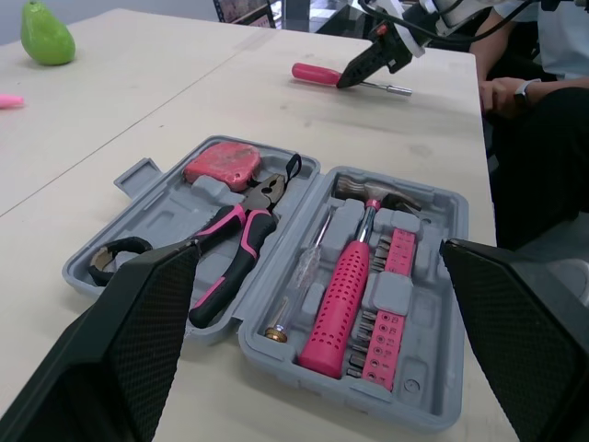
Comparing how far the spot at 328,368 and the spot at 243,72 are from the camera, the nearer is the spot at 328,368.
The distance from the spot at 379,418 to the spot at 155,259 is 165mm.
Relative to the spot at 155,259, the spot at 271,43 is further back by 616mm.
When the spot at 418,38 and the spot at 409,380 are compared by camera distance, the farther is the spot at 418,38.
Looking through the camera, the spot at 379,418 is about 188mm away.
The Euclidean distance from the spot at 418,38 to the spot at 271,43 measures 344mm.
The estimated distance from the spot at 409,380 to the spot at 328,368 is 46mm.
